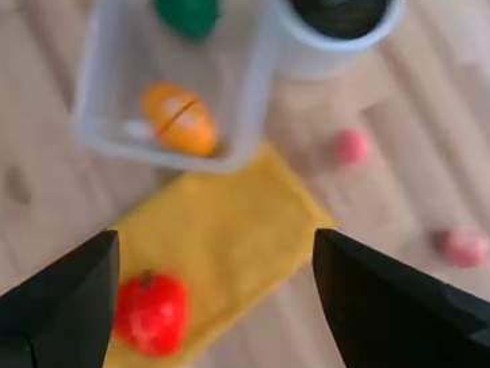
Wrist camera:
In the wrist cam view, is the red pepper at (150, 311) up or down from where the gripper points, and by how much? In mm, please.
144 mm down
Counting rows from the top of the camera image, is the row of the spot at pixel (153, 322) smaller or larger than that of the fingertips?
larger
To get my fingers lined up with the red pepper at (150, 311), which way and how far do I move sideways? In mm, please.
32 mm to the left
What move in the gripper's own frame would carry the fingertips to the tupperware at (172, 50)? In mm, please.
18 mm to the left, then 22 mm up, then 294 mm forward
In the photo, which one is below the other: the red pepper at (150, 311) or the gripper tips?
the red pepper at (150, 311)
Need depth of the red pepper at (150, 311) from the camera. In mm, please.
about 307 mm
